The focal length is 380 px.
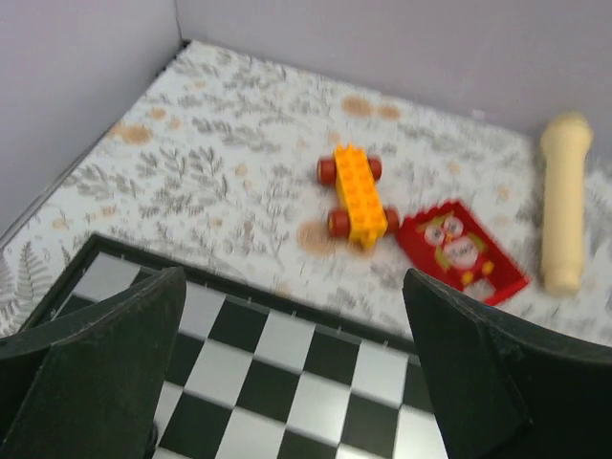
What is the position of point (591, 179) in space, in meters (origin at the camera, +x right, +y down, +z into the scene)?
(0.342, -0.062, 0.432)

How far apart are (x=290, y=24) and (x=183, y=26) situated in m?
0.153

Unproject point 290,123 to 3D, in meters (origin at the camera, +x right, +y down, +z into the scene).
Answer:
(-0.010, -0.125, 0.431)

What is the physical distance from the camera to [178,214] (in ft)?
1.135

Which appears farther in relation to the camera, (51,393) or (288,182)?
(288,182)

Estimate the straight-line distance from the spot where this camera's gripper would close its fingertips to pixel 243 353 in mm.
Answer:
136

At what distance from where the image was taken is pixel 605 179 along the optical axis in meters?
0.435

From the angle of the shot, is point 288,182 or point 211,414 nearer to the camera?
point 211,414

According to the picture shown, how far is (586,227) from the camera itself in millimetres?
390

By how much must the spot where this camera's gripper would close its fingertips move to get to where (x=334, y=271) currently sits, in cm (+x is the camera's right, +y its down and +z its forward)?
(3.3, 1.6, 18.1)

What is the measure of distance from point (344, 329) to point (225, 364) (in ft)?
0.295

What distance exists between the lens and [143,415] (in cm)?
11.0

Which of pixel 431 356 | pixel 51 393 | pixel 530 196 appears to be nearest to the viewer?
pixel 51 393

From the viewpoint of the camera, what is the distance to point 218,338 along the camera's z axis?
26.6cm

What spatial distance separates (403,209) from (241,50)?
12.37 inches

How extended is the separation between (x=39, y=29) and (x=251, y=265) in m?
0.274

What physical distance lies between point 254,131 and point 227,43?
0.562 ft

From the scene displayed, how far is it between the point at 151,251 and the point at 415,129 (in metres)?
0.328

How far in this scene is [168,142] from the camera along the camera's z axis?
0.395 metres

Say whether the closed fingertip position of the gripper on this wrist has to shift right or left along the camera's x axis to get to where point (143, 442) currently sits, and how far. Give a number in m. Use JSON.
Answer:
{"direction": "left", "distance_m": 0.044}

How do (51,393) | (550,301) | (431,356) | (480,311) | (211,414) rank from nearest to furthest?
(51,393)
(480,311)
(431,356)
(211,414)
(550,301)

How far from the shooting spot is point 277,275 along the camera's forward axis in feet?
1.056

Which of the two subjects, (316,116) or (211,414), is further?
(316,116)

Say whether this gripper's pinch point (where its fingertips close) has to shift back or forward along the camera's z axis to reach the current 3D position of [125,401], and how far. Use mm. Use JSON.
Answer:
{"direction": "back", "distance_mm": 51}

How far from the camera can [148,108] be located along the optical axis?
42.0cm

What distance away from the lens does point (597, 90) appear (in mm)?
413

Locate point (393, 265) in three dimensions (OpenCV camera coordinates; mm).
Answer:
(86, 30, 340)
